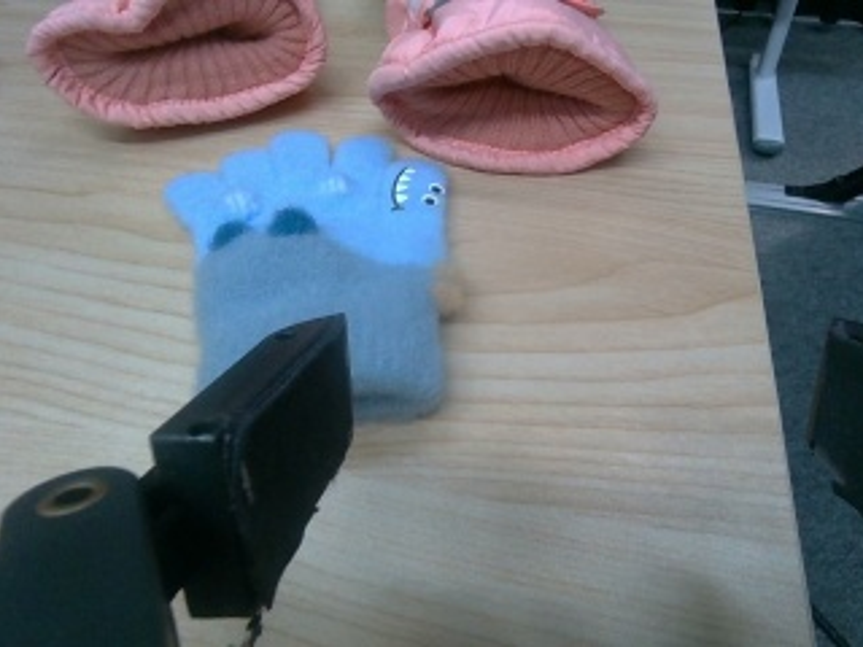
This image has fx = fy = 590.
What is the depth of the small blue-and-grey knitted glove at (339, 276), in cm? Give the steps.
Physical span ≈ 6.7 cm
Opposite edges: (195, 276), (438, 276)
Span in pixels = 438 - 195 = 243 px
Distance from the camera = focal length · physical span / span in pixels = 590 · 6.7 / 243 = 16.3 cm
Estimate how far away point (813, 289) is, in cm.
104.9
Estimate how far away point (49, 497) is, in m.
0.059
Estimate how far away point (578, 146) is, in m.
0.210
